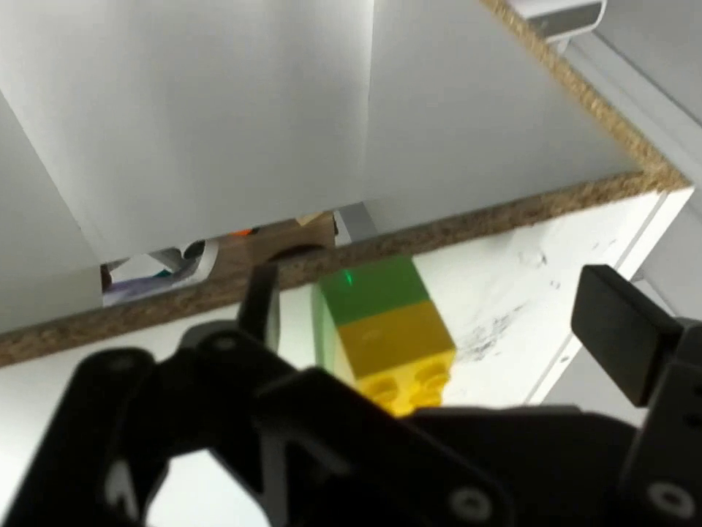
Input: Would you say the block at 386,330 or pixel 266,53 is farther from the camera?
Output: Pixel 266,53 lies farther out.
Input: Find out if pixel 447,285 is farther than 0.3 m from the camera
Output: nope
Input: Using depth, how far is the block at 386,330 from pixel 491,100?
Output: It's about 0.205 m.
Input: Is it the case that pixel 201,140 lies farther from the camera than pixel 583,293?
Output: yep
